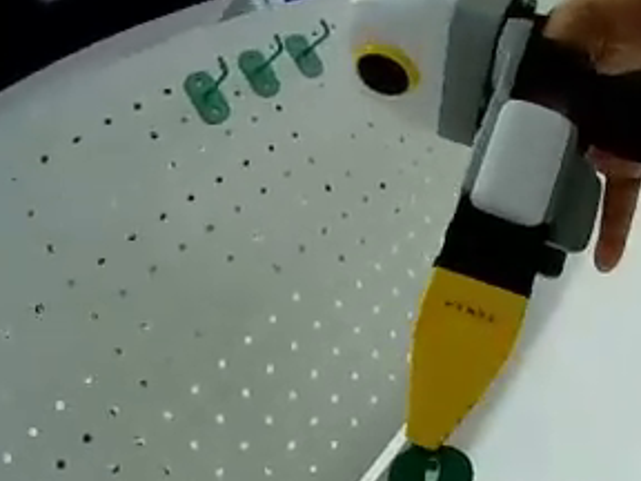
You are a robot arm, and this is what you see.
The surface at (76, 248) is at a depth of 27 cm.
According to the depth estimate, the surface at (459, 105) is 17 cm from the camera.
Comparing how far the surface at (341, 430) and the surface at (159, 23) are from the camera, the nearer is the surface at (341, 430).
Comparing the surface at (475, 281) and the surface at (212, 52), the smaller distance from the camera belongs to the surface at (475, 281).
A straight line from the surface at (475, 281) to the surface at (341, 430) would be 26 cm long.
